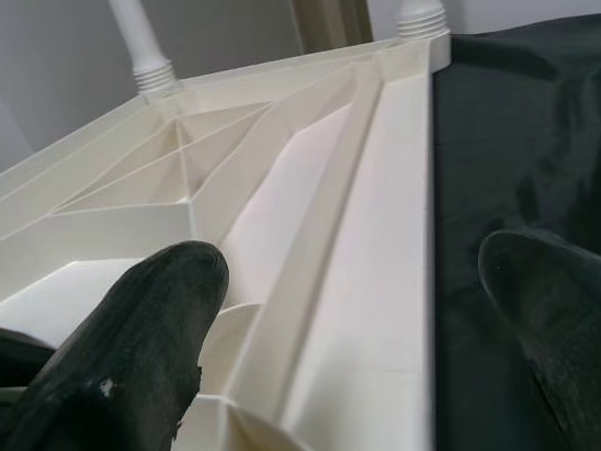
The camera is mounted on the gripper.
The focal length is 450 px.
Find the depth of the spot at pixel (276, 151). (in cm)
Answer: The camera is 35.7 centimetres from the spot at pixel (276, 151).
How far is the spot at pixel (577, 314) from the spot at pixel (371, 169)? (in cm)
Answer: Around 20.5 centimetres, point to point.
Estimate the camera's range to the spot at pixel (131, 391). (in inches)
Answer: Around 2.5 inches.
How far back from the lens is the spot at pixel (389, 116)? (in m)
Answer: Somewhere near 0.336 metres.
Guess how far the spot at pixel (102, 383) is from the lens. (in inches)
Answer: Around 2.3 inches.
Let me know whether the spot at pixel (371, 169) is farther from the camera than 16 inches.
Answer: Nope
